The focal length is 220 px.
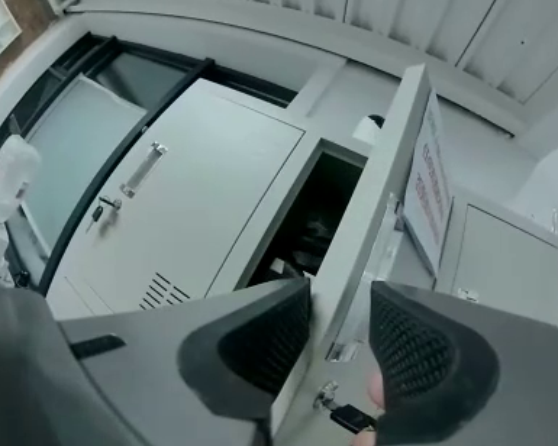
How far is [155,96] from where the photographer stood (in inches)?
62.51

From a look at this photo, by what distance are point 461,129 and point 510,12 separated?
66.3 cm

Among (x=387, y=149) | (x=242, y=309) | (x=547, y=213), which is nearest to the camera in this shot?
(x=242, y=309)

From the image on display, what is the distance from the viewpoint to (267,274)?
36.0cm

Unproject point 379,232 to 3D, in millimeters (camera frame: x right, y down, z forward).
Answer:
(58, 7, 121)

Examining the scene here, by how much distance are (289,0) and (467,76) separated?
3.942 ft

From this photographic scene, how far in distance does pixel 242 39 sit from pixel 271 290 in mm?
1573

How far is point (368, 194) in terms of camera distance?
0.406ft

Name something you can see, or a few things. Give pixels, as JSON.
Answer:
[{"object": "keyed lock", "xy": [344, 413]}, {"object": "light grey metal locker door", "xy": [393, 191]}]

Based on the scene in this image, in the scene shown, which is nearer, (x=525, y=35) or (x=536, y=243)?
(x=536, y=243)

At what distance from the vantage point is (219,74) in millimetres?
1490

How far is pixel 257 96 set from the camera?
1439 millimetres

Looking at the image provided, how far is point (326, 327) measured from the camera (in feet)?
0.381

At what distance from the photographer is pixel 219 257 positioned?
324 mm

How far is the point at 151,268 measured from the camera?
332mm

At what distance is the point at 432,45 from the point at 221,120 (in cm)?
122.2

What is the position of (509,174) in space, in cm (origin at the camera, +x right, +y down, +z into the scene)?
(113.8, -19.3, 69.2)

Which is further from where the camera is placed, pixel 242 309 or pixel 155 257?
pixel 155 257
